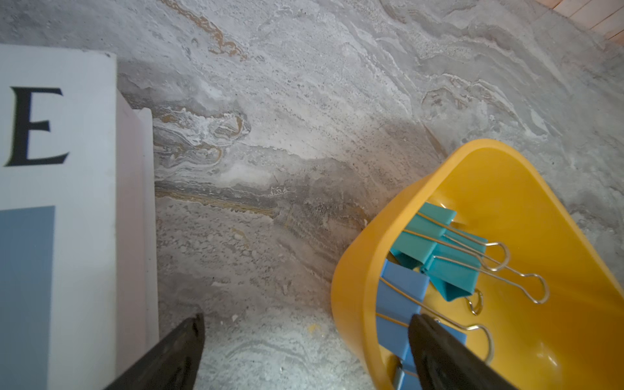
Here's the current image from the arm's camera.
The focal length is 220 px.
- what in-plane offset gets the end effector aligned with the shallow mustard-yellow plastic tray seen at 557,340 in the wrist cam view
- 20.1 cm right, then 8.7 cm down.
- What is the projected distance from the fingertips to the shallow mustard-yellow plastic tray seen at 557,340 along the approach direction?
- 4.5 cm.
